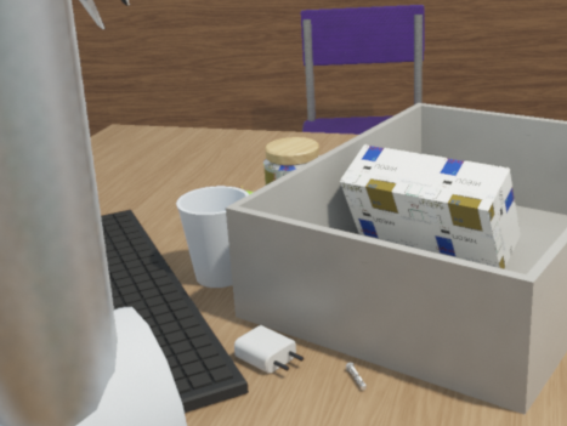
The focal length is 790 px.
| depth at the cup seen at (209,232) | 82.5 cm |
| depth order the point at (33,273) vs the box seen at (434,204) - farther | the box seen at (434,204) |
| measured depth of the point at (426,114) | 103.4 cm |
| the plug seen at (266,350) camera distance | 70.7 cm |
| viewer distance to the point at (329,255) | 69.7 cm |
| straight-line distance the cup seen at (209,232) to the plug seen at (266,350) | 16.8 cm |
